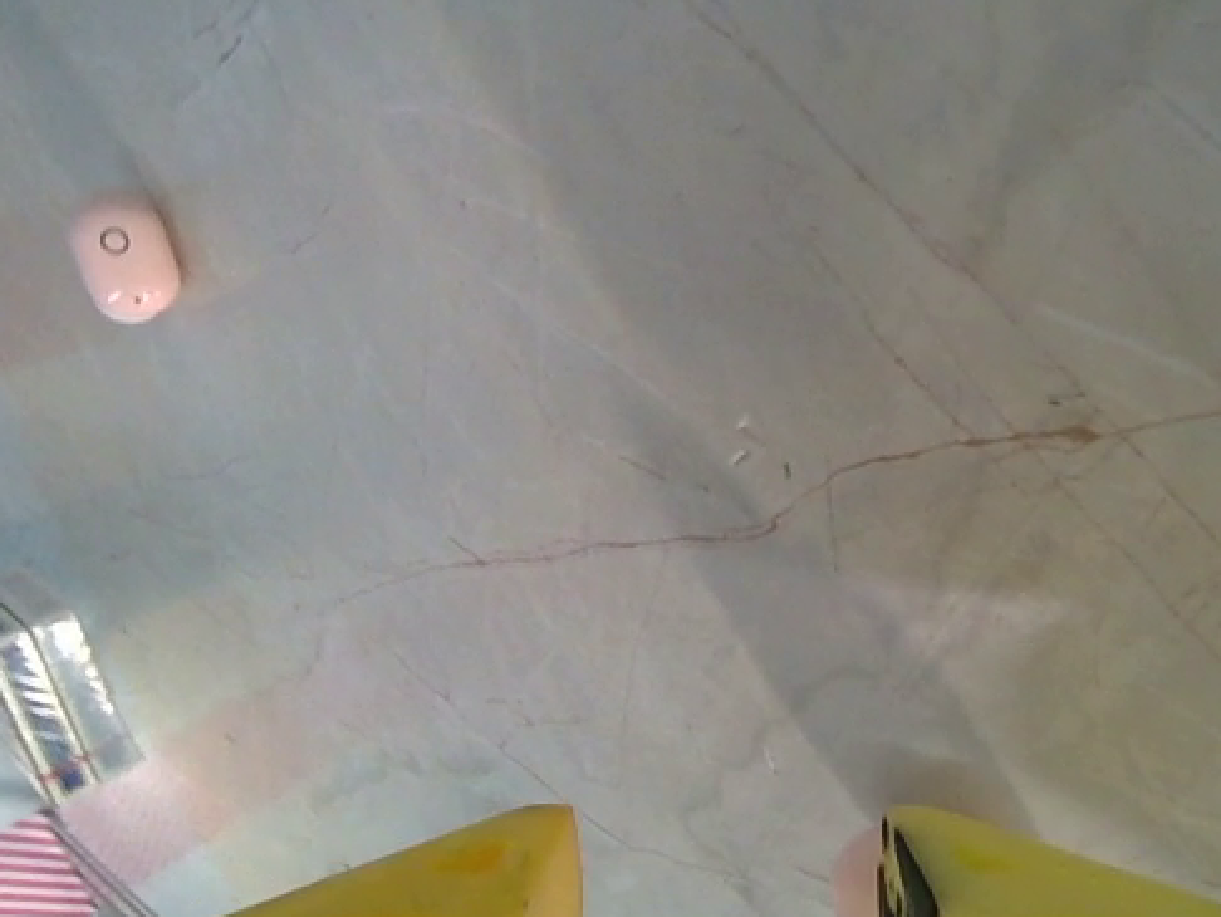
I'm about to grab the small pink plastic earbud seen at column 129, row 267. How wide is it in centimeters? 1.5 cm.
